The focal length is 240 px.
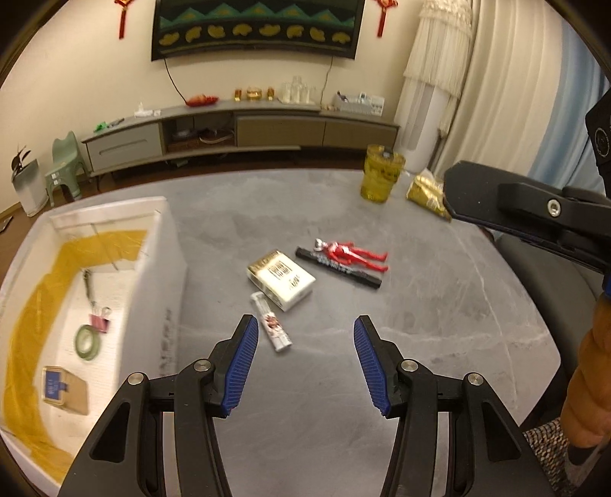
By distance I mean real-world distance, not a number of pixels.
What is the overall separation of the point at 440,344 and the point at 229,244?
0.35 metres

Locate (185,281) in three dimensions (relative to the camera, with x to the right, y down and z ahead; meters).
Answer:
(-0.170, 0.031, 0.300)

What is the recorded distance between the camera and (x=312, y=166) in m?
1.56

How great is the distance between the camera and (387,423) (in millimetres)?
201

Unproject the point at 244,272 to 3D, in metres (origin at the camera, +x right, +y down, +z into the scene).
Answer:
(-0.086, 0.018, 0.326)

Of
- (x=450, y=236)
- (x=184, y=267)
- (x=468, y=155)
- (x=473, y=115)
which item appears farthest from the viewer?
(x=468, y=155)

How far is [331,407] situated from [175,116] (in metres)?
1.56

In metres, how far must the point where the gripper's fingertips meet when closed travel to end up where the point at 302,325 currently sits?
0.16

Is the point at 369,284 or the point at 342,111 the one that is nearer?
the point at 369,284

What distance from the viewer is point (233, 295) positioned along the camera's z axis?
297 mm

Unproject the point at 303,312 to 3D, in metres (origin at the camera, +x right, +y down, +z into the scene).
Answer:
(-0.003, 0.068, 0.292)

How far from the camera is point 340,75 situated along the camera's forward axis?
1.38m

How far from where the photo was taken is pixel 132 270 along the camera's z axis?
293mm

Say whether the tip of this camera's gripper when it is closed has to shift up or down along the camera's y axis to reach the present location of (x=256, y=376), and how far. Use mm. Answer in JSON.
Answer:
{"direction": "down", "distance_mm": 92}

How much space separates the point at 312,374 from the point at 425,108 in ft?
6.06

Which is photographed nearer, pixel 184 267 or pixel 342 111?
pixel 184 267

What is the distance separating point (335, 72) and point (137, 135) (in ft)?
4.82

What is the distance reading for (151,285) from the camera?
0.587 feet

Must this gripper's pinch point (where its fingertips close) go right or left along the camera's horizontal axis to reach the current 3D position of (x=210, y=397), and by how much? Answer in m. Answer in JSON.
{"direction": "left", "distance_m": 0.032}

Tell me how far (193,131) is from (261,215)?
4.618 ft

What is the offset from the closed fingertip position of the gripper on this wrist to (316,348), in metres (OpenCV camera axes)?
(0.013, 0.070, 0.130)

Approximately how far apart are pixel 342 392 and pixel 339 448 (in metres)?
0.07

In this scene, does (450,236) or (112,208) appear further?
(450,236)

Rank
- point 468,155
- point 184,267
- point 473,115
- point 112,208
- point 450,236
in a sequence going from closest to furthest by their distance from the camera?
point 112,208
point 184,267
point 450,236
point 473,115
point 468,155

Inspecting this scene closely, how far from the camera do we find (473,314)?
0.32 m

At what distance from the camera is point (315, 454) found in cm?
17.5

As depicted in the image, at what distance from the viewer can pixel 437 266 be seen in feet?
1.26
